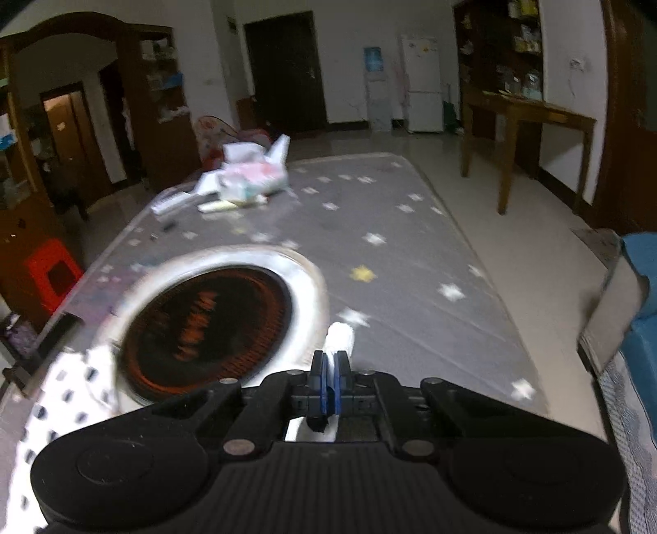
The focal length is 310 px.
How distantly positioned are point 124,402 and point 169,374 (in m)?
0.063

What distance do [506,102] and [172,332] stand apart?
203.1 centimetres

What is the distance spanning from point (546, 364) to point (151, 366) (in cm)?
121.1

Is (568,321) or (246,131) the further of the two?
(246,131)

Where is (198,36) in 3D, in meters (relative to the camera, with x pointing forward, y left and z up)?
(2.647, 1.649, 3.149)

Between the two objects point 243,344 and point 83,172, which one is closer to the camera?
point 243,344

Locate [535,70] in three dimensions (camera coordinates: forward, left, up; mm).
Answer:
(1712, -1842, 1896)

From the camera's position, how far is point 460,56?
3168 millimetres

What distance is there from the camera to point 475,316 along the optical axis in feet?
0.940

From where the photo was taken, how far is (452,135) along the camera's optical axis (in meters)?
3.693

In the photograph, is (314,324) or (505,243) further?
(505,243)

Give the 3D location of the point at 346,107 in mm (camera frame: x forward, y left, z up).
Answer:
(3994, -273, 2639)

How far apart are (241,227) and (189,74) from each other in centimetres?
395.5

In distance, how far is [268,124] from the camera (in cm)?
408.2

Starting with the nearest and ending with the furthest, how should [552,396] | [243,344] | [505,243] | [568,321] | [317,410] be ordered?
[317,410], [243,344], [552,396], [568,321], [505,243]

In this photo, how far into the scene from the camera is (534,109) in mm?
1306

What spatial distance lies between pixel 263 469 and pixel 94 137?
5.334 meters

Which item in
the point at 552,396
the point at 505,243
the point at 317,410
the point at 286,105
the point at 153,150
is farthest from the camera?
the point at 286,105

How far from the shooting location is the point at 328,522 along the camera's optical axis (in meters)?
0.036

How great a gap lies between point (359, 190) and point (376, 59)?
422.0 cm

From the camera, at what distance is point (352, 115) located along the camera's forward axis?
4078 mm

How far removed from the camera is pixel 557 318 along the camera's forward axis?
1062 mm

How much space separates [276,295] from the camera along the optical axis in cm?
35.8
